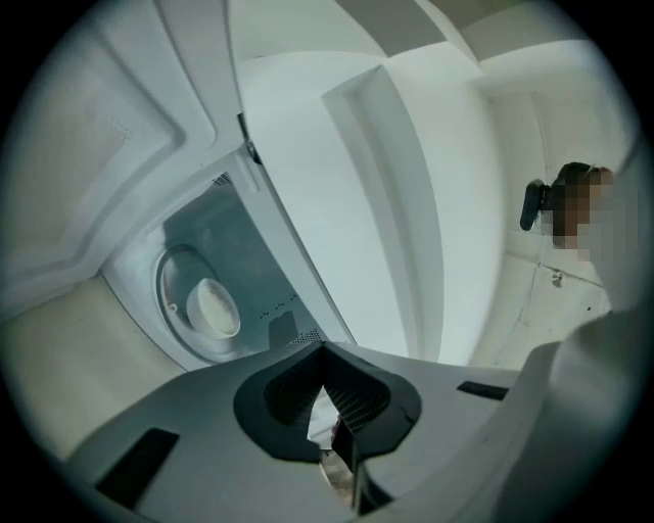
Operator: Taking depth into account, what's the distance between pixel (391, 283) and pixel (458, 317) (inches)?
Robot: approx. 24 inches
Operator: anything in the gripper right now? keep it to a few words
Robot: nothing that I can see
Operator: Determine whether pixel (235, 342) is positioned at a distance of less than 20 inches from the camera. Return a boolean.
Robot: true
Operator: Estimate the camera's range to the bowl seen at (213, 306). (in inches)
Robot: approx. 8 inches
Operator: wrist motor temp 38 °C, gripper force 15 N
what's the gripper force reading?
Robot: The gripper force is 15 N.
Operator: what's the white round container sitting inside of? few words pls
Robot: an open microwave
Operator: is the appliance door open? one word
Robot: Yes
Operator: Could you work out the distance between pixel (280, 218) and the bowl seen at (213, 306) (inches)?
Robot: approx. 7 inches
